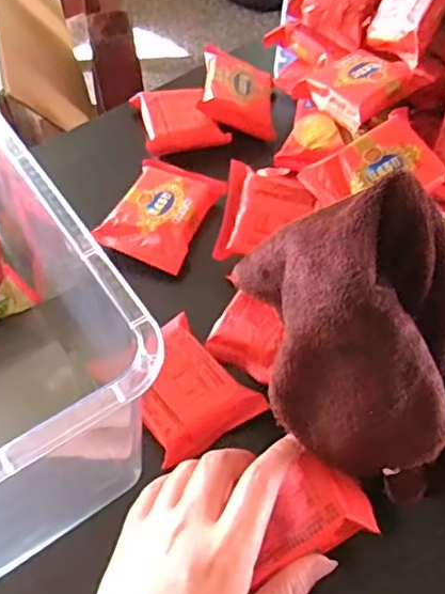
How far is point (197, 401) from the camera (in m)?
0.363
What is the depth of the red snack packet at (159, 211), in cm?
45.7
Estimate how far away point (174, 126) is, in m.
0.520
